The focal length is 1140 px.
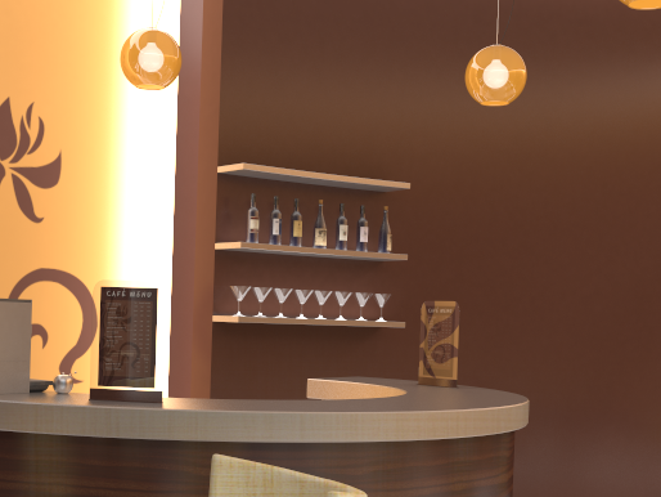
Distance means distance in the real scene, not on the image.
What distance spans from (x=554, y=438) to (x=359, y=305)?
1.78 metres

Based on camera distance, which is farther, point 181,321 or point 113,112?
point 181,321

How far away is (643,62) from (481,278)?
1967 mm

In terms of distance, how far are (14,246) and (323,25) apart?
7.71 ft

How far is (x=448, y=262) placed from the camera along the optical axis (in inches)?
302

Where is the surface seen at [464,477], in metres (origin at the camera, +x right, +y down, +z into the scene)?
(0.49, 0.83, 4.16)

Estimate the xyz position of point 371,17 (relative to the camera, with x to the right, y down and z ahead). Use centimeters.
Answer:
(25, -146, 743)

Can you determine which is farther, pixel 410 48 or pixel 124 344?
pixel 410 48

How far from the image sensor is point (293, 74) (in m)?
7.07

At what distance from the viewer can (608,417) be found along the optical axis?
8.11 meters

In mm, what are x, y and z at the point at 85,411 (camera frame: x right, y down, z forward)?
(-788, 522, 3597)

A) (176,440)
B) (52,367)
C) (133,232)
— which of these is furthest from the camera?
(133,232)

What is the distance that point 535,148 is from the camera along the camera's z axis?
799cm

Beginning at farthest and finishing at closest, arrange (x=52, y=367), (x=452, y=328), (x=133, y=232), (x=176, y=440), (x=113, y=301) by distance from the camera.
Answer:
1. (x=133, y=232)
2. (x=52, y=367)
3. (x=452, y=328)
4. (x=113, y=301)
5. (x=176, y=440)

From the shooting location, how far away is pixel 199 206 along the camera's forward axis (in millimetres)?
6791

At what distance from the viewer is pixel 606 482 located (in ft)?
26.5

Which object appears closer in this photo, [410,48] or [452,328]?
[452,328]

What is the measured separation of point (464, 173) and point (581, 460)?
7.11 ft

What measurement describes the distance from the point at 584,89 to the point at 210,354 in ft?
11.0

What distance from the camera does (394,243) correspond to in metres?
7.47

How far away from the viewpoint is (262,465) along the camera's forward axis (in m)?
3.08

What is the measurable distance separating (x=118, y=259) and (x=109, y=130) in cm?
79

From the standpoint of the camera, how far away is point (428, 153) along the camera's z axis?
7.63 metres
